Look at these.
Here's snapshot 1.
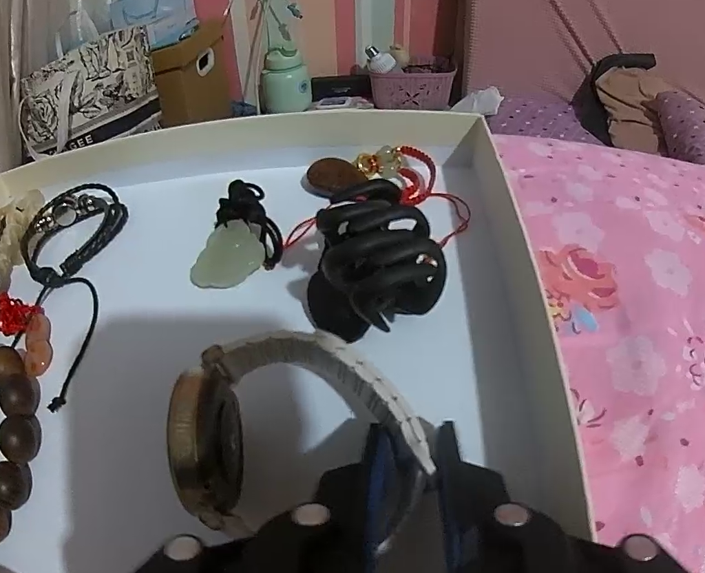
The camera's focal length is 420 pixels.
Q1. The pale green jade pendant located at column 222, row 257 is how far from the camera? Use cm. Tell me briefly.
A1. Roughly 17.5 cm from the viewpoint.

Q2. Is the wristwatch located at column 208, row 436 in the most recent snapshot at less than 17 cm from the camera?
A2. yes

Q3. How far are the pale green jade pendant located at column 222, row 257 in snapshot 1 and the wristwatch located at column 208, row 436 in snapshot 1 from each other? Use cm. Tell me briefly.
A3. Approximately 9.4 cm.

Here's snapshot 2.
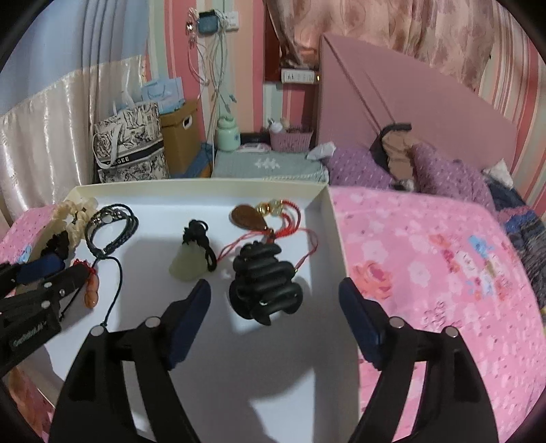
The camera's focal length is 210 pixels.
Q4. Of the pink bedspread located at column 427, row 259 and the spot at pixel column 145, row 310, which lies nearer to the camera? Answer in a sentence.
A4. That would be the spot at pixel column 145, row 310.

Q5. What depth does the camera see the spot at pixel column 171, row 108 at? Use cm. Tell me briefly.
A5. Somewhere near 63.4 cm.

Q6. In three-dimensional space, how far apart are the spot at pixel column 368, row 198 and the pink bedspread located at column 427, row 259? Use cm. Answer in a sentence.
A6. They're about 9.7 cm apart.

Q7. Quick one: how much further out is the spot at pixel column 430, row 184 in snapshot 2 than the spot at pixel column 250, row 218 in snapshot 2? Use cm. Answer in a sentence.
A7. The gap is 39.1 cm.

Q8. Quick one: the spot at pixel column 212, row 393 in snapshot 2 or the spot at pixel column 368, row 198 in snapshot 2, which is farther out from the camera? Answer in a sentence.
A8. My answer is the spot at pixel column 368, row 198 in snapshot 2.

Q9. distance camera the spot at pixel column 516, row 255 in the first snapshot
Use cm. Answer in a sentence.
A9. It's 14.5 cm away.

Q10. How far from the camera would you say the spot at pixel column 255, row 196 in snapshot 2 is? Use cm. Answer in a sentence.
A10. Its depth is about 20.0 cm.

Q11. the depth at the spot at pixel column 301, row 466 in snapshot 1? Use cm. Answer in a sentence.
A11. That's 12.3 cm.

